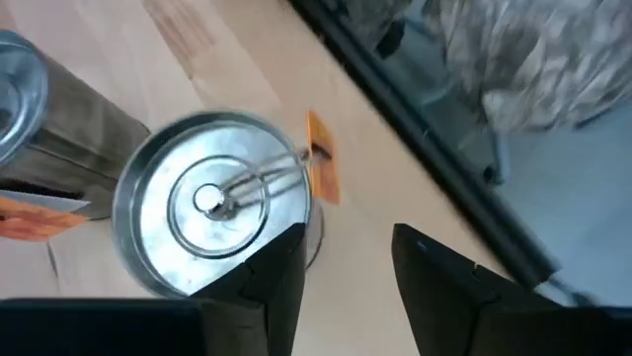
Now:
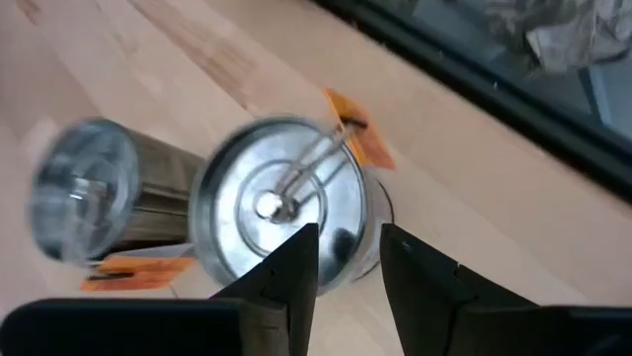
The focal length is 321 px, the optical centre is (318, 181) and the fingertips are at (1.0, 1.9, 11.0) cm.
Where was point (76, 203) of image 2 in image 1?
out of view
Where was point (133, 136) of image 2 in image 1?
[52, 68]
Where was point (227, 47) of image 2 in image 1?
[190, 14]
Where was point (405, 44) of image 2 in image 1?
[361, 71]
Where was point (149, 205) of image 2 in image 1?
[49, 146]
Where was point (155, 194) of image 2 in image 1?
[61, 137]
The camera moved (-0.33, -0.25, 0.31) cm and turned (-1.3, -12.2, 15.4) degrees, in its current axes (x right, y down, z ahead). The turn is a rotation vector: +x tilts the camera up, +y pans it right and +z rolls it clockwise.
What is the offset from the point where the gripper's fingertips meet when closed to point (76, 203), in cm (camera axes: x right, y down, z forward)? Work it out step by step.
Match in image 1: out of view, so can't triangulate
Estimated depth ≈ 17.0 cm
Right of the camera ≈ -13.0 cm
Down from the camera ≈ 1.2 cm
From the fingertips = (right, down, depth) - fingertips = (-13.0, 1.2, 17.0) - (1.0, 1.9, 11.0) = (-14.0, -0.7, 6.0) cm
Between the fingers? no
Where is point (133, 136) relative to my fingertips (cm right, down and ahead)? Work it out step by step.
Match in image 1: (52, 68)
Lens distortion: small
Without the rotation = (52, 68) rotated by (1.3, 12.2, -15.4) degrees = (132, 133)
Disparity in y = 133 - 136 = -3 px, too small to triangulate
Estimated depth ≈ 16.6 cm
Right of the camera = (x - centre x) · depth / focal length = (133 - 318) · 16.6 / 321 = -9.6 cm
Down from the camera = (y - centre y) · depth / focal length = (136 - 181) · 16.6 / 321 = -2.3 cm
From the fingertips = (right, down, depth) - fingertips = (-9.6, -2.3, 16.6) - (1.0, 1.9, 11.0) = (-10.6, -4.2, 5.6) cm
Between the fingers? no
